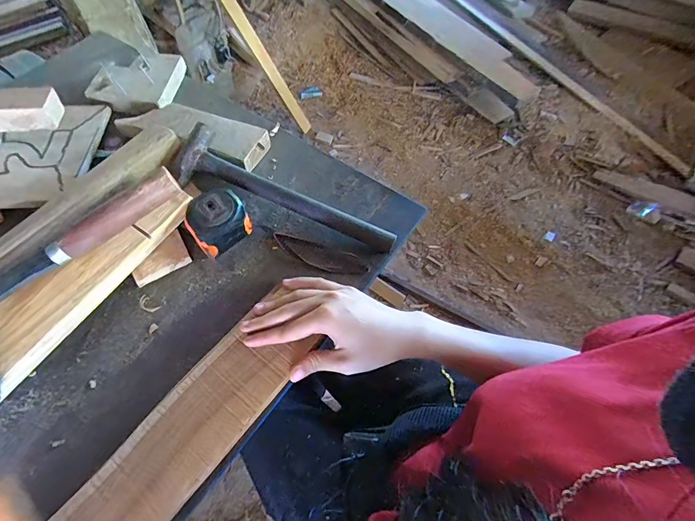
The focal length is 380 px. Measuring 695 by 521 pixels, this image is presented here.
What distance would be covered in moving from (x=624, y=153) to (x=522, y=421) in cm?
173.0

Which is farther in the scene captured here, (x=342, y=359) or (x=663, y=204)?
(x=663, y=204)

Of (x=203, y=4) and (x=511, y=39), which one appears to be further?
(x=511, y=39)

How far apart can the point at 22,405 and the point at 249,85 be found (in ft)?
5.630

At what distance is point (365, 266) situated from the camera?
15.85 inches

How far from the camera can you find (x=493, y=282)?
4.136 feet

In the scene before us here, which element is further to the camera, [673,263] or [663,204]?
[663,204]

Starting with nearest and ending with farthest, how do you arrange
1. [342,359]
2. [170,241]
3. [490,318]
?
[342,359] → [170,241] → [490,318]

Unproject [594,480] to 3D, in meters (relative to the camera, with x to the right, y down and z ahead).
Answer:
(0.122, 0.109, 0.199)

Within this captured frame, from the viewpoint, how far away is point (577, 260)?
1326 mm

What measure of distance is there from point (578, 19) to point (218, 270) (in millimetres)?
2373

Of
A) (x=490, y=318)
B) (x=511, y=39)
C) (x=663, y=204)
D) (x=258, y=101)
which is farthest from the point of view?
(x=511, y=39)

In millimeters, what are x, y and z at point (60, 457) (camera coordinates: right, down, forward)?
(-243, 167, 304)

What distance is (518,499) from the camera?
0.741 ft

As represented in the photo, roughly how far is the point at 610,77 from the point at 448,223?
120.9 centimetres

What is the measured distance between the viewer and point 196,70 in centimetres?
132.1

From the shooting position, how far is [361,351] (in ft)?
1.089

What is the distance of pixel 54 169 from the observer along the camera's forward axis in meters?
0.431

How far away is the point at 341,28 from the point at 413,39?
397 millimetres

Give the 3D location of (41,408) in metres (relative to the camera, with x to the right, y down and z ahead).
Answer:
(-0.281, 0.136, 0.327)

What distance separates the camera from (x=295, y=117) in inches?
59.91

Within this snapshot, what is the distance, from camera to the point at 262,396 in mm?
326

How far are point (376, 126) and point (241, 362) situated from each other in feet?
4.777
